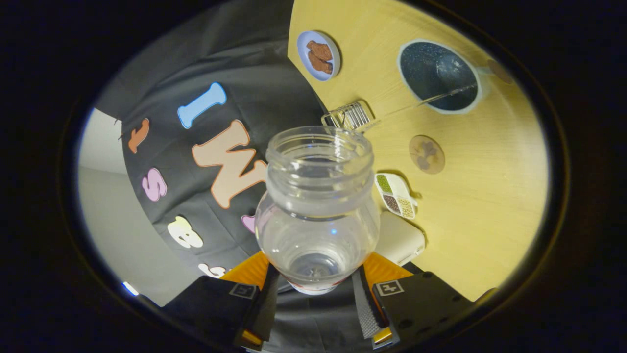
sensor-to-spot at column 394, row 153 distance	339 mm
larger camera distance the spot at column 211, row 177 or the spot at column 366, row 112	The spot at column 211, row 177
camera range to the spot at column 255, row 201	696 mm
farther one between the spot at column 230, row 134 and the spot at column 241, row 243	The spot at column 241, row 243
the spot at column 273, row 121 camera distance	642 mm
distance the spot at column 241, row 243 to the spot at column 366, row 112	862 mm
